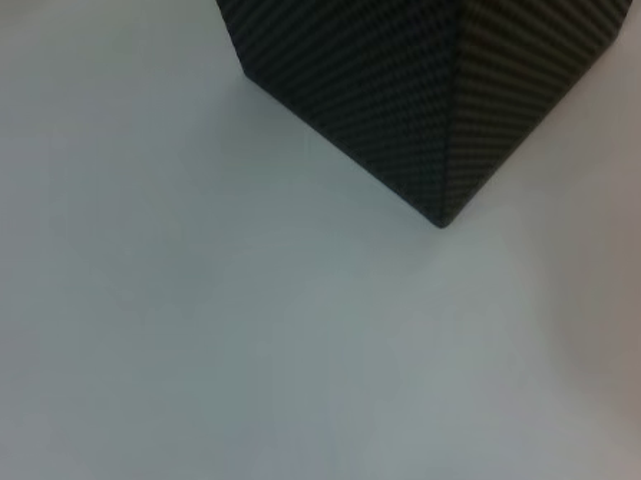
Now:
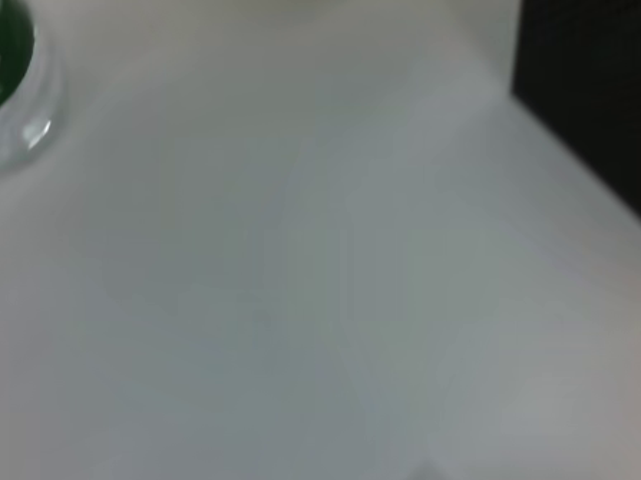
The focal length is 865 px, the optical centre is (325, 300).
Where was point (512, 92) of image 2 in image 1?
[246, 75]
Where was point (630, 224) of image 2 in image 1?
[388, 195]
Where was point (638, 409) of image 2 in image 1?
[421, 392]
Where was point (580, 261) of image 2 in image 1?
[342, 245]
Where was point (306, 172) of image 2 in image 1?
[38, 197]
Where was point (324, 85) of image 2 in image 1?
[45, 95]
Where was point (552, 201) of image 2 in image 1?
[306, 184]
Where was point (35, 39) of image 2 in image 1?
out of view
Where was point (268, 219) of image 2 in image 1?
[3, 257]
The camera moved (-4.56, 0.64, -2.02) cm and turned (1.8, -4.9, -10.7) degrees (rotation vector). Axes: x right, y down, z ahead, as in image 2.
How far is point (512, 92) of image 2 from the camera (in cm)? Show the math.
In image 1: (246, 75)
Lens distortion: small
Without the rotation = (246, 75) rotated by (-1.8, 4.9, 10.7) degrees = (360, 100)
Shift in x = 360 - 512 = -152 px
Pixels from centre = 360 - 325 = 35 px
Depth = (focal length · move right - pixels from centre · move ahead) / shift = (865 · (-4.56) - 35 · (-2.02)) / (-152) = (-3944.4 - (-70.7)) / (-152) = -3873.7 / (-152) = 25.5 cm
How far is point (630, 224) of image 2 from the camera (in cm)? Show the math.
In image 1: (388, 195)
Lens distortion: small
Without the rotation = (388, 195) rotated by (-1.8, 4.9, 10.7) degrees = (478, 242)
Shift in x = 478 - 630 = -152 px
Pixels from centre = 478 - 325 = 153 px
Depth = (focal length · move right - pixels from centre · move ahead) / shift = (865 · (-4.56) - 153 · (-2.02)) / (-152) = (-3944.4 - (-309.06)) / (-152) = -3635.34 / (-152) = 23.9 cm
